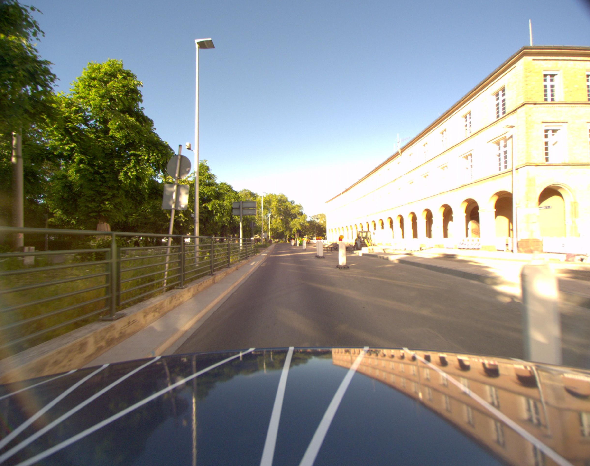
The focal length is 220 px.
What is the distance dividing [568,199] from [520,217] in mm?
3248

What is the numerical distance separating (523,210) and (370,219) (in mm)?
27618

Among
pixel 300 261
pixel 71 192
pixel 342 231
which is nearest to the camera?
pixel 300 261

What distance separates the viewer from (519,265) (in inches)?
469

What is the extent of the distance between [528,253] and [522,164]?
239 inches

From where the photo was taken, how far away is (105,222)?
1181cm

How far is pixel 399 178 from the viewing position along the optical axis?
107ft

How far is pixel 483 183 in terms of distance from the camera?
18554mm

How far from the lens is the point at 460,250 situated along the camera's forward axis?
21.1m

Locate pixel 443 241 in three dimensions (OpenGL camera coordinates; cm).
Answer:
(1604, -96, -2436)

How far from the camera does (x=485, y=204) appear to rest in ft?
60.2

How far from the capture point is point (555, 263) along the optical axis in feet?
36.7

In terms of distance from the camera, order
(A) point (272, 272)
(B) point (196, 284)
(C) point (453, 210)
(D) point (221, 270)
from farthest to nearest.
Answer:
(C) point (453, 210), (A) point (272, 272), (D) point (221, 270), (B) point (196, 284)

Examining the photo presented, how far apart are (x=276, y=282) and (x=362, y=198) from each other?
140ft

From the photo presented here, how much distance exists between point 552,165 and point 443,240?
1072cm

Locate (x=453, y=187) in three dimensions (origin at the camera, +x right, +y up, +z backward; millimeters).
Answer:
(15456, 4459, -22045)

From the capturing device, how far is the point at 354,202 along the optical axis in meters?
51.5

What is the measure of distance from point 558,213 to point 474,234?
818 cm

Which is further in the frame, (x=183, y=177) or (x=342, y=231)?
(x=342, y=231)

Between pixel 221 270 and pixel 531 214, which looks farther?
pixel 531 214

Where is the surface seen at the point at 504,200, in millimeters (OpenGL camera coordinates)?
(18595, 2834, -20104)

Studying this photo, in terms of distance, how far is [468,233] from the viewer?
2424 centimetres

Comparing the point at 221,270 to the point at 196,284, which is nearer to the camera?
the point at 196,284
